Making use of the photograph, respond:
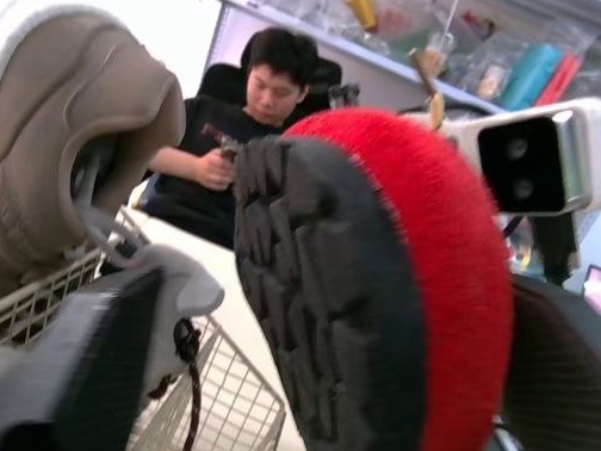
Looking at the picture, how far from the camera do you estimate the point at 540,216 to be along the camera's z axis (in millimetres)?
228

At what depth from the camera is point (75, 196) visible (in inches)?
8.60

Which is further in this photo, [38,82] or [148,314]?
[38,82]

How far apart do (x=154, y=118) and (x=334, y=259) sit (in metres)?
0.17

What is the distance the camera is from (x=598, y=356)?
0.07 m

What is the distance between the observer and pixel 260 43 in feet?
4.07

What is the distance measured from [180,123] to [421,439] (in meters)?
0.18

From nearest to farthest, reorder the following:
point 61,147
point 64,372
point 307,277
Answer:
point 64,372 < point 307,277 < point 61,147

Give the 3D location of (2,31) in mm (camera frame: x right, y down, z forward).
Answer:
(-130, -85, 198)

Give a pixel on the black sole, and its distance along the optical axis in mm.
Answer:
(329, 317), 76 mm

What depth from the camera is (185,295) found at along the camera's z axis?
10.13 inches

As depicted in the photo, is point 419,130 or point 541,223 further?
point 541,223

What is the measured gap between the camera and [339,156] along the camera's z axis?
0.260 feet

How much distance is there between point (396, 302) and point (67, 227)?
183 millimetres

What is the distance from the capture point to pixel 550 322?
0.245 ft

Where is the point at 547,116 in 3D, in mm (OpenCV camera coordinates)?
(103, -46, 204)

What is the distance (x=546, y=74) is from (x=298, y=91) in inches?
29.41

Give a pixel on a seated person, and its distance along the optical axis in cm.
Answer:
(248, 115), 133.4 cm

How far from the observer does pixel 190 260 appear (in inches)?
10.81
